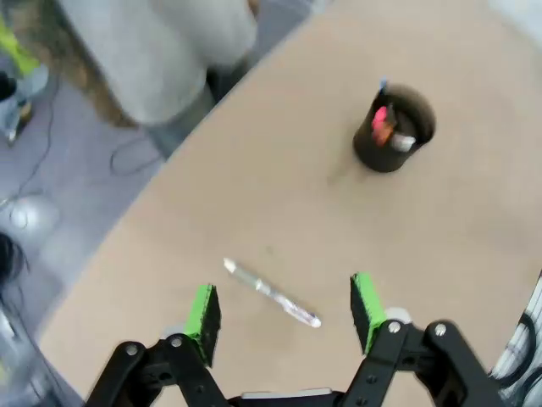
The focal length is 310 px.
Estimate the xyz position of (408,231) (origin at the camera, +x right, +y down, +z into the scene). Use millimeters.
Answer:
(188, 32, 388)

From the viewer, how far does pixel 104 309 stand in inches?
14.47

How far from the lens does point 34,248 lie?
1.28 m

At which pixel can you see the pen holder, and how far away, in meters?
[395, 127], 0.315 meters

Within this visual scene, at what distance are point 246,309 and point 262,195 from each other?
0.15 m

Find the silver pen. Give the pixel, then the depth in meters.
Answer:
(272, 293), 0.365 meters

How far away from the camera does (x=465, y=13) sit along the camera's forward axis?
495 millimetres

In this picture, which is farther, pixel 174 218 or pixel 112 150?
pixel 112 150

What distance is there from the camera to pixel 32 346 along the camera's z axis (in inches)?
45.98

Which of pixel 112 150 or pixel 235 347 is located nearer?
pixel 235 347

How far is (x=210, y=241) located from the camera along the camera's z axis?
388 millimetres

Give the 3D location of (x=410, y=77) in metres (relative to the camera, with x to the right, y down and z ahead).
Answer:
(0.234, -0.217, 0.445)

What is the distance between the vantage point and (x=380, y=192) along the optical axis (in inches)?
15.76

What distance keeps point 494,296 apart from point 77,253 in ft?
5.14

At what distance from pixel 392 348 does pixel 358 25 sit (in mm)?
554

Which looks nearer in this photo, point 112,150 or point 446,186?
point 446,186

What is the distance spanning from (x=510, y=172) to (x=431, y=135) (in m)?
0.23

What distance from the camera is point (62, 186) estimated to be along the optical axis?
133.9 cm

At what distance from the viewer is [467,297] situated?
366 mm
